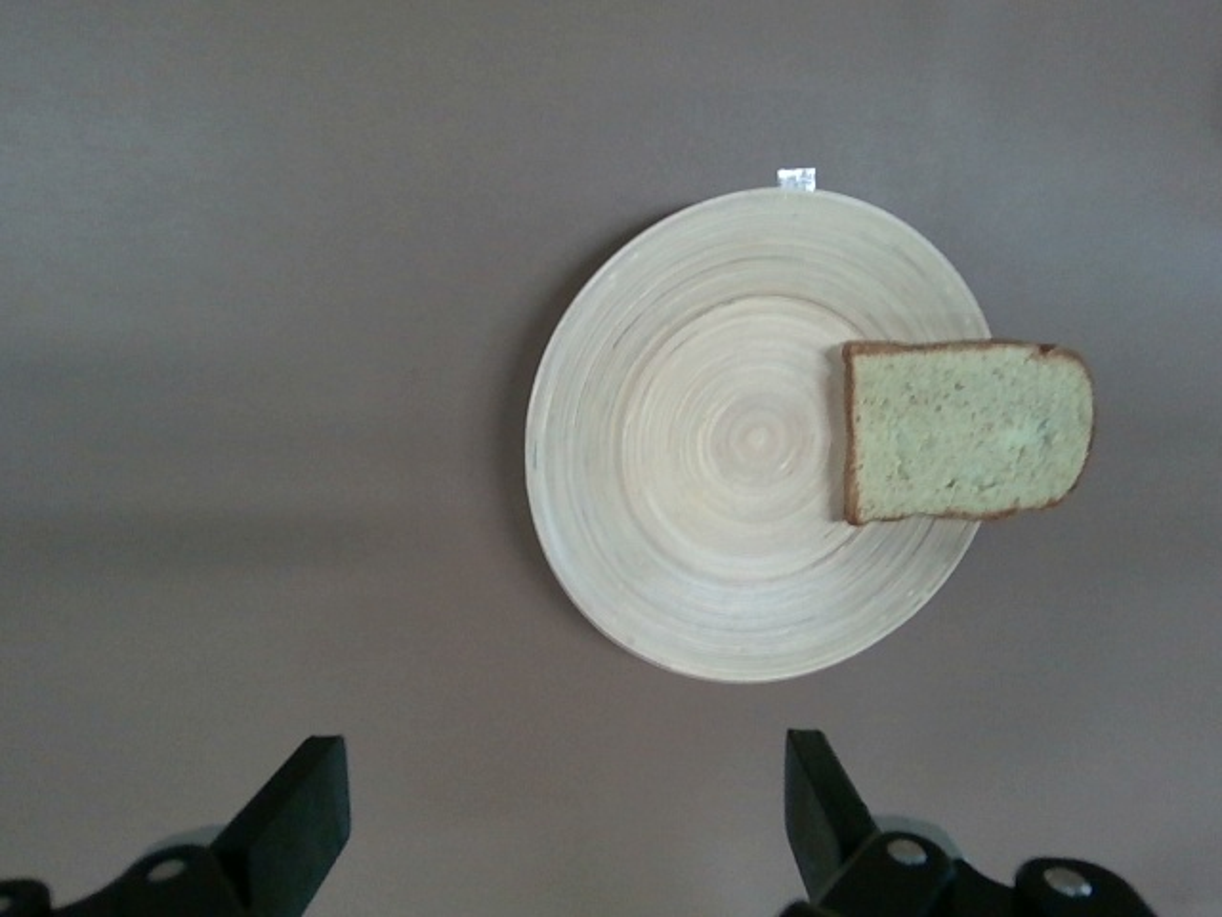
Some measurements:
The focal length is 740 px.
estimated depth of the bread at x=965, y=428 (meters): 0.45
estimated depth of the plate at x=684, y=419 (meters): 0.46
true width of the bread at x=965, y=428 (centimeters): 14
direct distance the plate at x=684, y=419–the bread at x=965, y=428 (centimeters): 17
